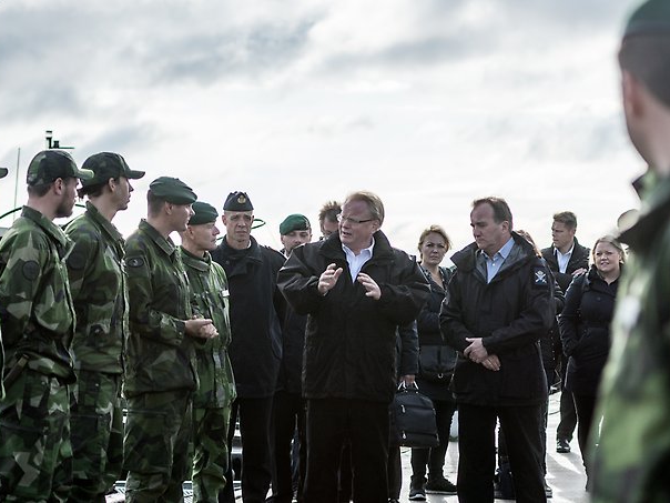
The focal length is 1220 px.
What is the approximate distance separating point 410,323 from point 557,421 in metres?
8.75

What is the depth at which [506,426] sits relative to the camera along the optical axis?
7.89 meters

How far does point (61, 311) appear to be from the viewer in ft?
21.3

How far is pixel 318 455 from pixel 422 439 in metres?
0.91

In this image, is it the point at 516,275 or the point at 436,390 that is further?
the point at 436,390

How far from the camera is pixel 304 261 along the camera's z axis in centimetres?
796

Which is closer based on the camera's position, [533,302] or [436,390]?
[533,302]

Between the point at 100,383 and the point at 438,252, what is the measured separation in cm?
467

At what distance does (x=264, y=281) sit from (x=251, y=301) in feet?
0.67

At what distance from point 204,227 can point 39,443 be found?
2.49 meters

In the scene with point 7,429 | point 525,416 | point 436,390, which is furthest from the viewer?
point 436,390

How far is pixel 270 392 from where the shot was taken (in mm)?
9248

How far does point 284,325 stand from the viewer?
9.66m

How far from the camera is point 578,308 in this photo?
32.7 feet

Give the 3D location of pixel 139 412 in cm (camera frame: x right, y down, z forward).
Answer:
(-123, 101, 761)

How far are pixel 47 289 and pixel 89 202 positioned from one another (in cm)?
106

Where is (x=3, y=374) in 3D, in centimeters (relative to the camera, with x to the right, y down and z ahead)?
(-176, 65, 645)

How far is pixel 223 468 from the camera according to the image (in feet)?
27.2

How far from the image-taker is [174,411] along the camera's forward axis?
7624 mm

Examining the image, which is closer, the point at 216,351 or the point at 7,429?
the point at 7,429

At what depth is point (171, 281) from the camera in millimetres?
7777

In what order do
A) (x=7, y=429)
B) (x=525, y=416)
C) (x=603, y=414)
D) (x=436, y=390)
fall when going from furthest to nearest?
1. (x=436, y=390)
2. (x=525, y=416)
3. (x=7, y=429)
4. (x=603, y=414)

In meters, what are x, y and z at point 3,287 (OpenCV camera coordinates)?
(-1.74, 0.19, 6.38)
